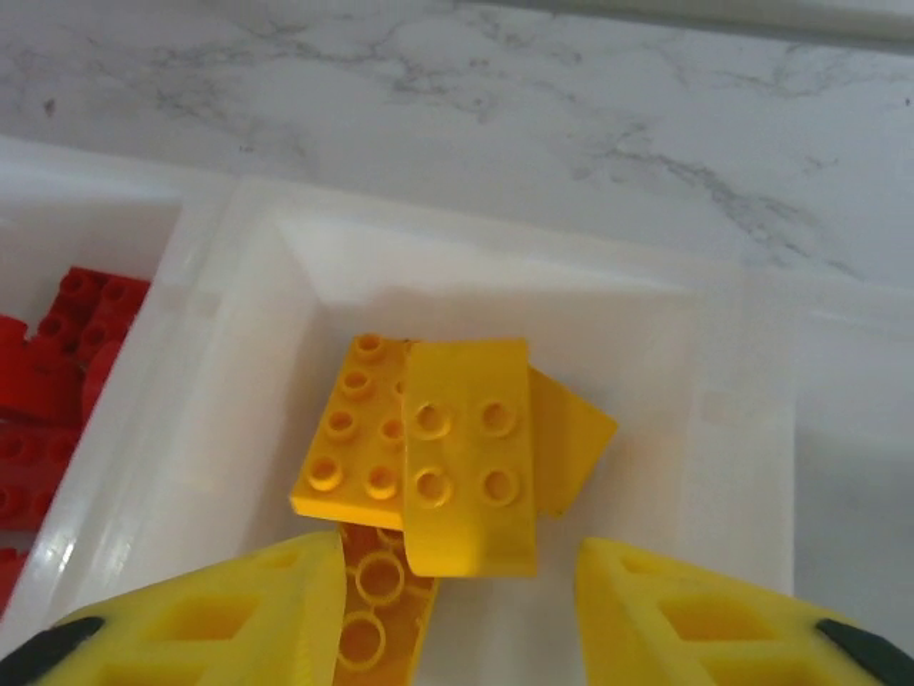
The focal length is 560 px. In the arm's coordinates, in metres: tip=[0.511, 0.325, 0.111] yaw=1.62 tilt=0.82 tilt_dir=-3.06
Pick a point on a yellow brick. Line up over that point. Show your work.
Yellow brick: pixel (470, 458)
Spot straight below the gripper: (466, 568)
Gap right in the picture ≈ 0.000 m
Gap up in the picture ≈ 0.025 m
Picture right, in the arm's axes = (cos(yaw), sin(yaw)) = (cos(1.62), sin(1.62)) = (-0.049, 0.999)
Picture up, in the arm's axes = (-sin(yaw), cos(yaw)) = (-0.999, -0.049)
Move = gap right × picture right + gap up × picture up = 0.000 × (-0.049, 0.999) + 0.025 × (-0.999, -0.049) = (-0.025, -0.001) m
Goal = tip + move = (0.511, 0.325) + (-0.025, -0.001) = (0.486, 0.324) m
Length of the move = √((-0.025)² + (-0.001)²) = 0.025 m
Lined up before moving (within 0.02 m)? 0.025 ≥ 0.02, so no
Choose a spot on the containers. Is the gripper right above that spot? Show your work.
Containers: pixel (216, 286)
Spot straight below the gripper: (466, 568)
Gap right in the picture ≈ -0.055 m
Gap up in the picture ≈ 0.058 m
Picture right, in the arm's axes = (cos(yaw), sin(yaw)) = (cos(1.62), sin(1.62)) = (-0.049, 0.999)
Picture up, in the arm's axes = (-sin(yaw), cos(yaw)) = (-0.999, -0.049)
Move = gap right × picture right + gap up × picture up = -0.055 × (-0.049, 0.999) + 0.058 × (-0.999, -0.049) = (-0.055, -0.058) m
Goal = tip + move = (0.511, 0.325) + (-0.055, -0.058) = (0.456, 0.267) m
Length of the move = √((-0.055)² + (-0.058)²) = 0.080 m
Lined up (within 0.02 m)? 0.080 ≥ 0.02, so no
